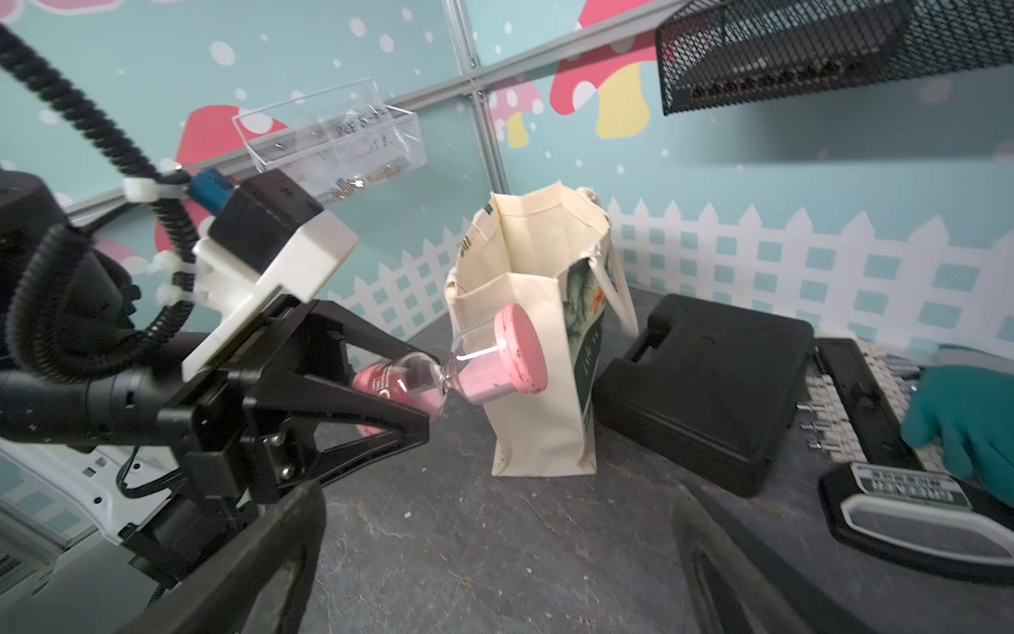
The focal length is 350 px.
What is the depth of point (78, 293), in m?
0.157
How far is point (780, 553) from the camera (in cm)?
32.6
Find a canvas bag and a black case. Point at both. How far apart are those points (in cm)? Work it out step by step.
Canvas bag: pixel (536, 249), depth ~ 55.9 cm
Black case: pixel (702, 392), depth ~ 40.8 cm
Gap across the image ~ 24.9 cm
Depth gap = 55.9 - 40.8 = 15.1 cm
Total distance = sqrt(gap across the image**2 + depth gap**2) = sqrt(24.9**2 + 15.1**2) = 29.1 cm
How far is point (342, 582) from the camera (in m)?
0.410
